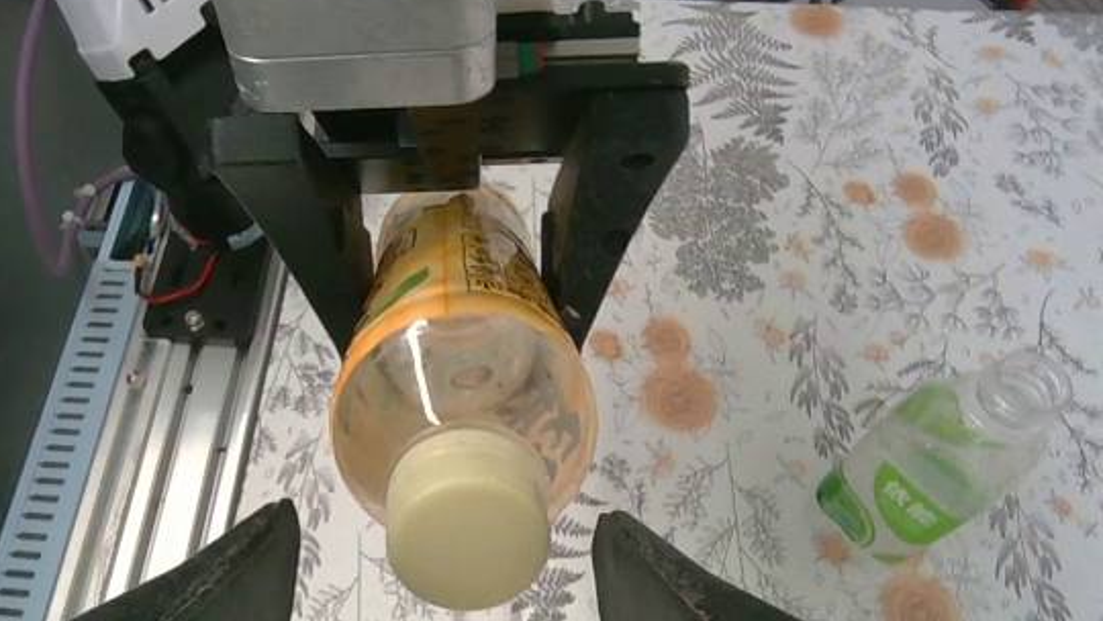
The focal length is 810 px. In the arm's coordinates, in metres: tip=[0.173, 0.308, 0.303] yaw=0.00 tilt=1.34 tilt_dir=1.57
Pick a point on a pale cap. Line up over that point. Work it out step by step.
Pale cap: at (470, 519)
Spot straight below the gripper: (443, 526)
Error right in the picture ≈ 0.004 m
Error up in the picture ≈ -0.003 m
Picture right, in the arm's axes = (cos(yaw), sin(yaw)) = (cos(0.00), sin(0.00)) = (1.000, 0.000)
Picture up, in the arm's axes = (-sin(yaw), cos(yaw)) = (0.000, 1.000)
Move = error right × picture right + error up × picture up = 0.004 × (1.000, 0.000) + (-0.003) × (0.000, 1.000) = (0.004, -0.003) m
Target = tip + move = (0.173, 0.308) + (0.004, -0.003) = (0.177, 0.305) m
Distance to move = √(0.004² + (-0.003)²) = 0.005 m
Lined up to begin with (within 0.02 m)? 0.005 < 0.02, so yes
